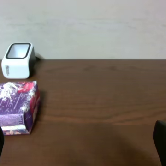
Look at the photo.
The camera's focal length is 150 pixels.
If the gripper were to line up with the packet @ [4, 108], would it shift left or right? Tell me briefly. Should be left.
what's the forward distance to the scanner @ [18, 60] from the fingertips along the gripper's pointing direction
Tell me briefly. Around 37.2 centimeters to go.
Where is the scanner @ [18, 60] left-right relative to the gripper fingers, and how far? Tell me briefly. 17.7 centimeters to the left, roughly.
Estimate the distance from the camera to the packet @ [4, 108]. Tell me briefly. Approximately 27.7 centimeters.
